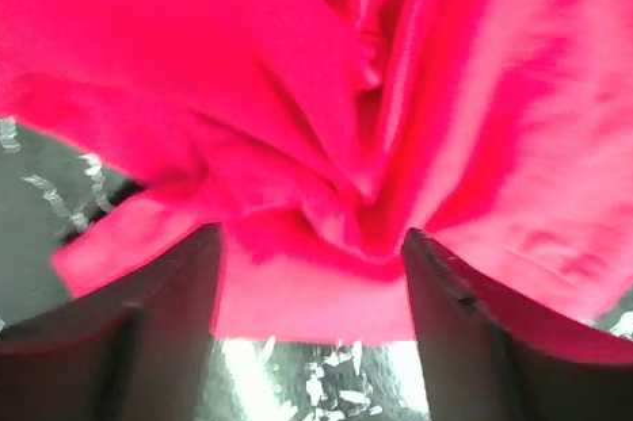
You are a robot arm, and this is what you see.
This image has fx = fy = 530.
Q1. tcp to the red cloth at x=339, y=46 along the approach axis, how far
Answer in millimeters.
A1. 37

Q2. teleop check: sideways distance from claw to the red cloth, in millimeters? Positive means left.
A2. -7

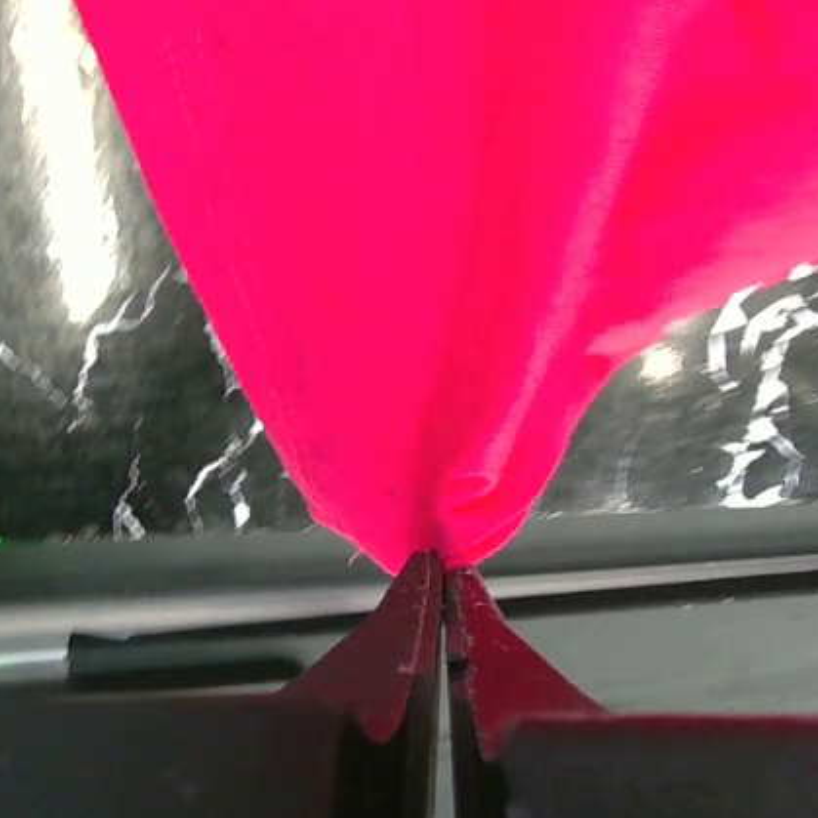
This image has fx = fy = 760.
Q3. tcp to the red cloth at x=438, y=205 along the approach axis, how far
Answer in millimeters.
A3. 65

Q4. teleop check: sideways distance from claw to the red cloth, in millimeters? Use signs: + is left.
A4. 2

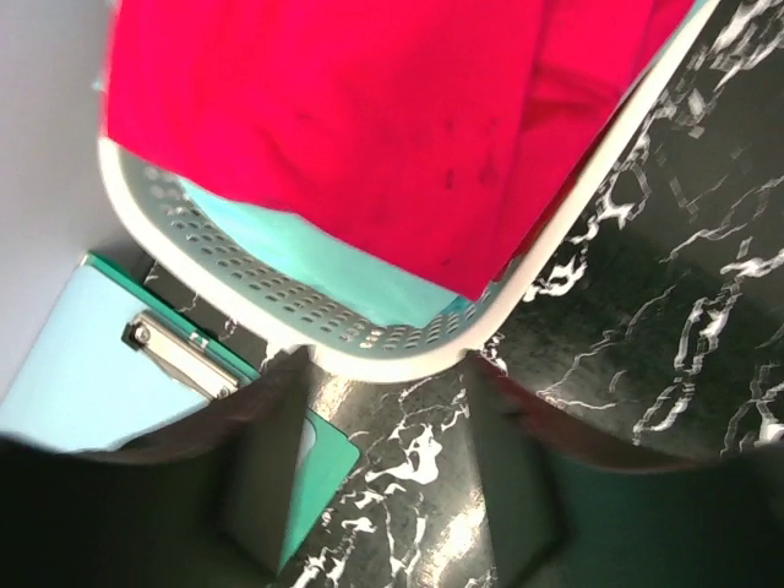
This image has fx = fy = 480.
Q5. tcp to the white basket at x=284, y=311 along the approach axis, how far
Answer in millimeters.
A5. 74

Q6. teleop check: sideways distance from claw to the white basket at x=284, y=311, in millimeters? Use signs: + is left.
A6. 56

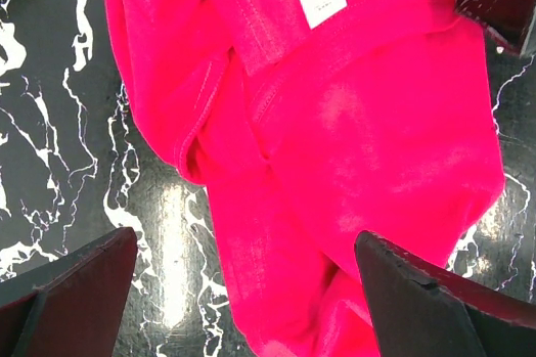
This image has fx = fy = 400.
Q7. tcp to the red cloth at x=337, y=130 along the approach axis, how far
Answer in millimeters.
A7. 94

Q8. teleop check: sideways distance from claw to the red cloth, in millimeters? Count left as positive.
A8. -51

